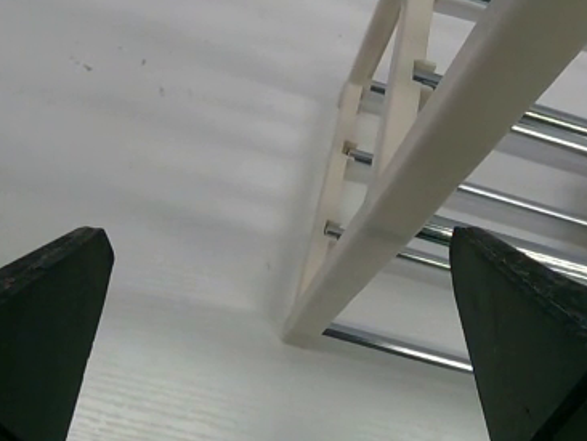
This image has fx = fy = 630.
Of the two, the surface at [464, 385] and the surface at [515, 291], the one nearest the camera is the surface at [515, 291].
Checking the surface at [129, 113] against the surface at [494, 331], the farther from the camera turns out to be the surface at [129, 113].
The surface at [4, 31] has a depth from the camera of 42.5 cm.
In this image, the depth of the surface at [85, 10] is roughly 44.3 cm.
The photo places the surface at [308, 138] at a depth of 43.1 cm.
